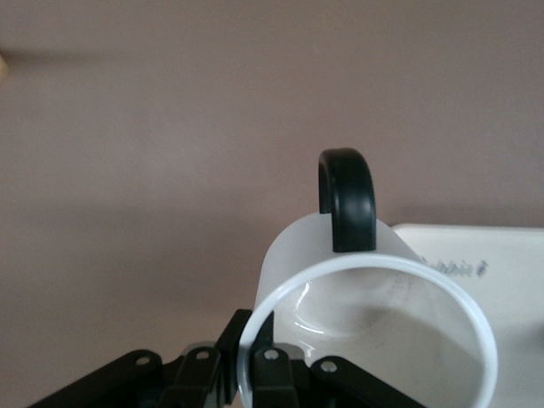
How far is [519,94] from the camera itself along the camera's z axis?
344mm

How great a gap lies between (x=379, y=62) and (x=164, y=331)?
1.296 ft

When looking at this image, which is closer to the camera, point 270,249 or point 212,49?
point 270,249

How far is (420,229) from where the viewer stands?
1.183 ft

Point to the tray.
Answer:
(509, 278)

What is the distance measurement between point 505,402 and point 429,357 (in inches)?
11.64

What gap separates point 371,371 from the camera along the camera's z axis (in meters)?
0.18

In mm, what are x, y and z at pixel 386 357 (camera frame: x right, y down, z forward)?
(60, 80, 177)

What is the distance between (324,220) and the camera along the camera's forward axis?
0.554ft

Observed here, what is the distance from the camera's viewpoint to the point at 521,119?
345 mm

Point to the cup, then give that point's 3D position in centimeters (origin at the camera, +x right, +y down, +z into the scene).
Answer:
(340, 278), at (3.9, 4.2, 19.3)

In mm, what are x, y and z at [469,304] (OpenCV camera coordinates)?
(73, 37, 124)

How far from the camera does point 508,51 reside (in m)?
0.34

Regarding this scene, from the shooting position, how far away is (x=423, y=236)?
1.183 feet

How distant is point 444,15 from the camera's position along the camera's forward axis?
1.156 ft

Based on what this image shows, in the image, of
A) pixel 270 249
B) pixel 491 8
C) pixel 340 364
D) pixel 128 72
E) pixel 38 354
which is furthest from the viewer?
pixel 38 354

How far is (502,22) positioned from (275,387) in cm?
41.1

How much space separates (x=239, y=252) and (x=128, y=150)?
7.16 inches

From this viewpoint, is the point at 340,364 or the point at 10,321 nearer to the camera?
the point at 340,364
